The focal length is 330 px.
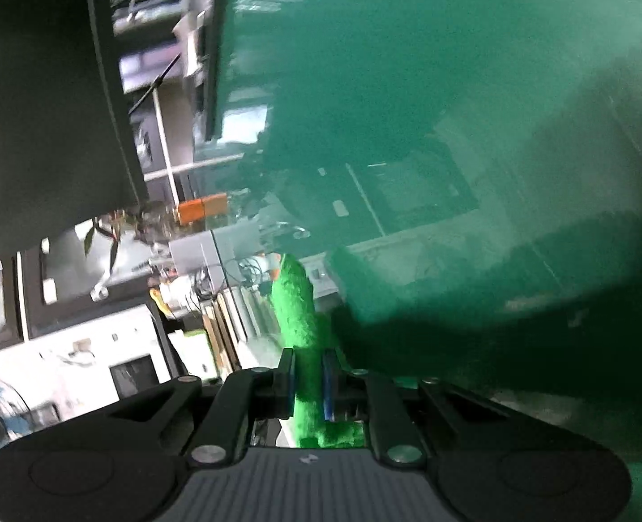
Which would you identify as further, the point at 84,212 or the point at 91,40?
the point at 84,212

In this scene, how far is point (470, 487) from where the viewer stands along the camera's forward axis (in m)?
0.04

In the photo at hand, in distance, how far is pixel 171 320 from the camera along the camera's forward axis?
110.0 centimetres

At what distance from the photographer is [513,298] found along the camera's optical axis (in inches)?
3.27

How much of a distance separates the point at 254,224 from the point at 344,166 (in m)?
0.19

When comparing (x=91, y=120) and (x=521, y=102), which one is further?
(x=91, y=120)

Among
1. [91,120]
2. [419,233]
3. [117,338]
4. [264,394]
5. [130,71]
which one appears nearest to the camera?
[264,394]

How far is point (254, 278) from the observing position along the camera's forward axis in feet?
1.30

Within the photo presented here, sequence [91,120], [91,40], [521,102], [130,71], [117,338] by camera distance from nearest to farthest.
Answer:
[521,102] < [91,40] < [91,120] < [117,338] < [130,71]

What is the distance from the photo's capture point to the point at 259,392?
9.1 cm

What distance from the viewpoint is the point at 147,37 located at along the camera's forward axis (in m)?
0.32

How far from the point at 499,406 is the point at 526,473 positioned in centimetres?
2.6

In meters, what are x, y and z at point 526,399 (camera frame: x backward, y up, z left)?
(-0.082, -0.041, -0.064)

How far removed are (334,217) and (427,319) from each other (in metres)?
0.07

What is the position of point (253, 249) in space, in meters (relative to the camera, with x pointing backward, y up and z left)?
(-0.361, 0.013, 0.074)

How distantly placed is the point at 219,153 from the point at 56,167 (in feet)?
0.79

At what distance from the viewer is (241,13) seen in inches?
8.04

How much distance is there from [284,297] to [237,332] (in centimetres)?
47.2

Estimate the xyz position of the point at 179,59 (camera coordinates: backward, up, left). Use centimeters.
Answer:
(-39.2, 29.9, 20.2)

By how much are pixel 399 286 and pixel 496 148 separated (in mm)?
73

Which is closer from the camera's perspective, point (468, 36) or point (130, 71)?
point (468, 36)

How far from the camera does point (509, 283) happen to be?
0.08 metres

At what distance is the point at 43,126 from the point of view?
270 mm
